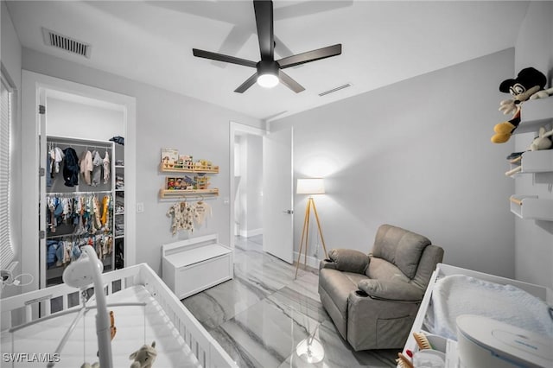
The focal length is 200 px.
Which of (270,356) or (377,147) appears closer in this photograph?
(270,356)

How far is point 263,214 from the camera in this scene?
3877 mm

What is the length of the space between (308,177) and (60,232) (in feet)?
12.3

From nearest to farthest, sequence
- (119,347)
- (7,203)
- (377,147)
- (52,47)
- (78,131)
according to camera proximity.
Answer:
(119,347)
(7,203)
(52,47)
(377,147)
(78,131)

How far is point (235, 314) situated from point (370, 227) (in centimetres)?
195

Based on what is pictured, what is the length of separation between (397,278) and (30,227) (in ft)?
10.7

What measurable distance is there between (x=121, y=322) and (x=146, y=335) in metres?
0.23

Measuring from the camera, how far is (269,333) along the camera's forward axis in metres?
1.84

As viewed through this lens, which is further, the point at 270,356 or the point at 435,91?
the point at 435,91

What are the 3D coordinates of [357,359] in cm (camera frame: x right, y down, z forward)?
(63, 138, 157)

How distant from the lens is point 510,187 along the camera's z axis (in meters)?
1.81

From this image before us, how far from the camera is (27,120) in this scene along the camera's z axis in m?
1.79

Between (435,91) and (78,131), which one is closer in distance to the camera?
(435,91)

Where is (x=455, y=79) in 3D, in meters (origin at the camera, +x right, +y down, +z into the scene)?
(1.83, -1.07, 2.05)

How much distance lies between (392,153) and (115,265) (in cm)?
403

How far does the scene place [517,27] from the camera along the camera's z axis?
61.8 inches

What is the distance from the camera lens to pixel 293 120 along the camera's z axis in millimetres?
3604

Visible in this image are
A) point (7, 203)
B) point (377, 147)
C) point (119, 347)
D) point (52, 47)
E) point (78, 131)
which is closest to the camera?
point (119, 347)

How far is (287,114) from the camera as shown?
3.61 metres

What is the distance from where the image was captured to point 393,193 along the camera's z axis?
2.48 metres

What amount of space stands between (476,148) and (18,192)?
4190 mm

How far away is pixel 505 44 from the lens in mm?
1753

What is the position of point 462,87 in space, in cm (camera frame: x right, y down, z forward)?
(187, -97, 202)
